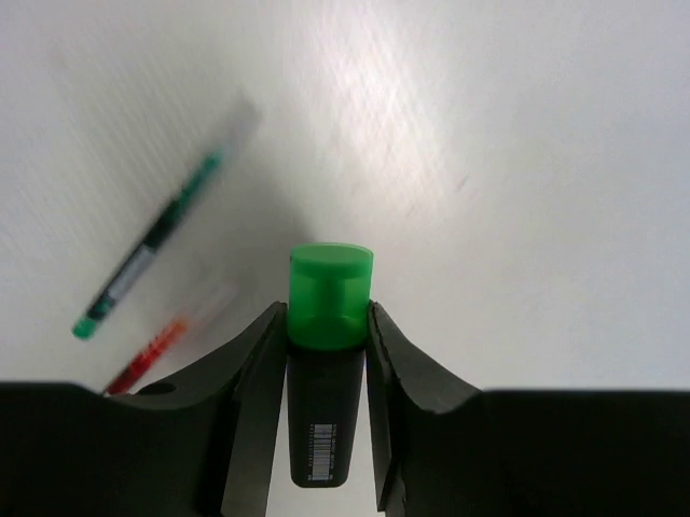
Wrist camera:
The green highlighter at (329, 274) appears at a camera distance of 128 mm.
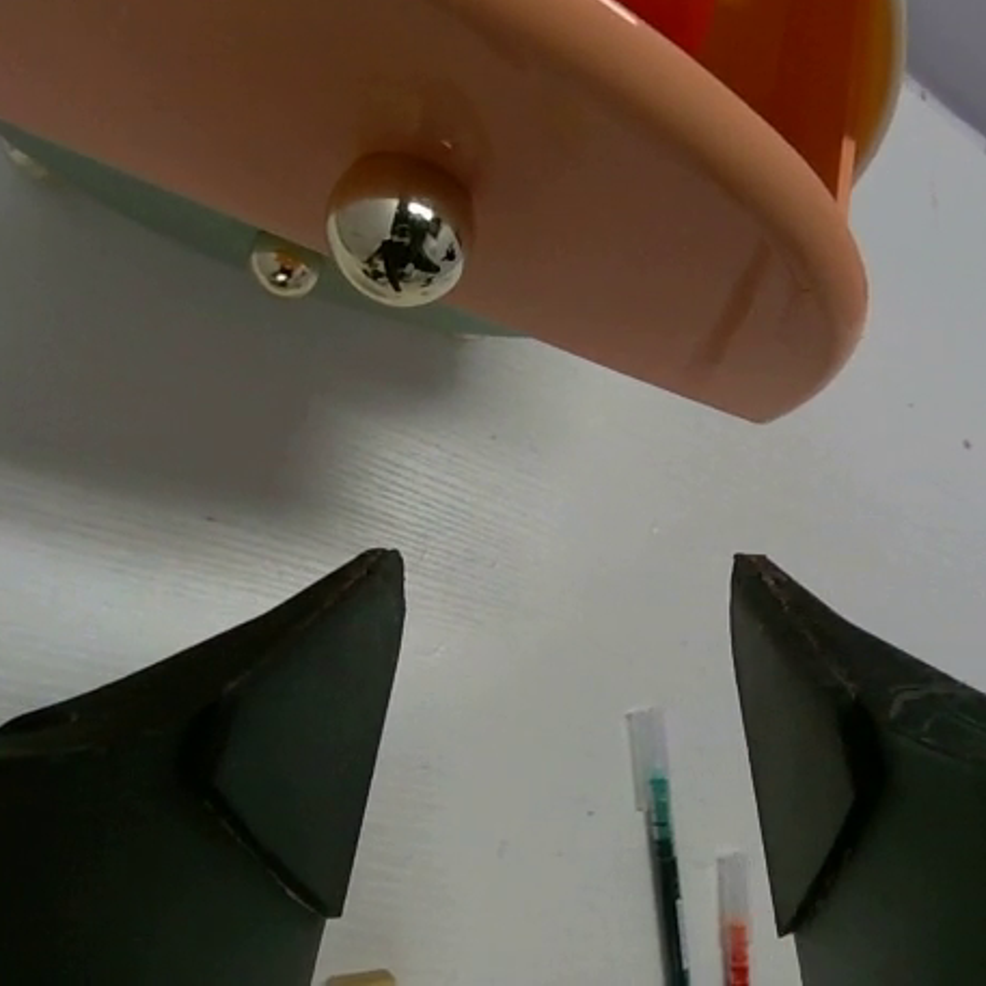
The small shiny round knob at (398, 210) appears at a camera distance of 124 mm.
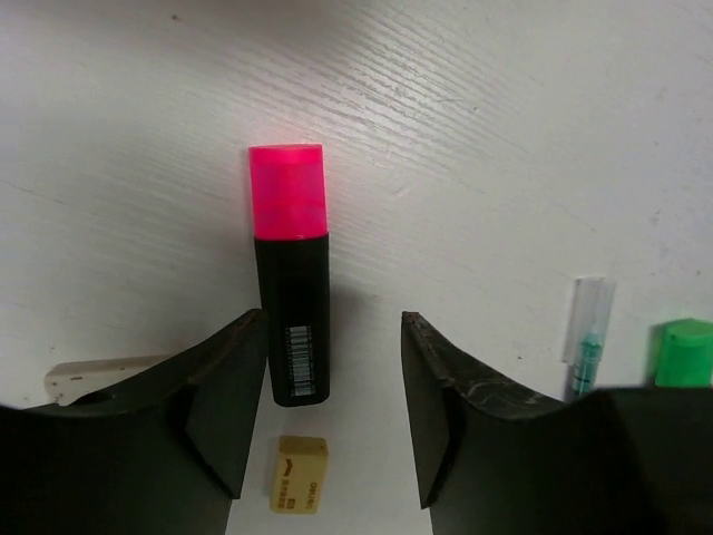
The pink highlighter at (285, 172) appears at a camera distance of 151 mm.
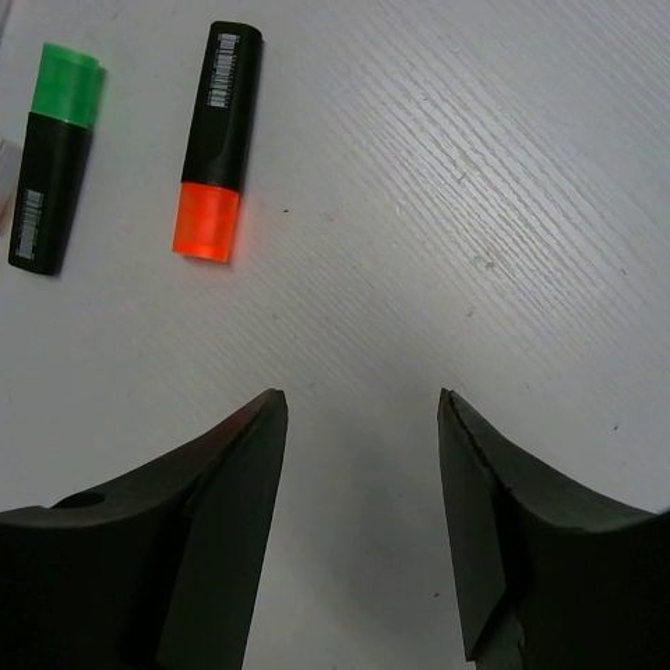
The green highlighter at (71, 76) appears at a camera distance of 249 mm.
